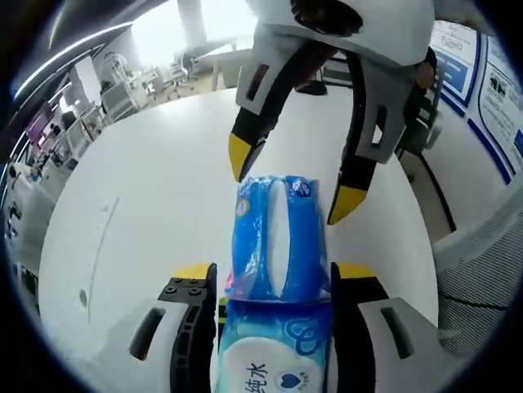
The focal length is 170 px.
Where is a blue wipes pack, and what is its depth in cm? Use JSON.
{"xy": [279, 241], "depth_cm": 13.6}
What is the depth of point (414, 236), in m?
0.175
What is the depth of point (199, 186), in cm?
25.9
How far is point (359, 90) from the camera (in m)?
0.076
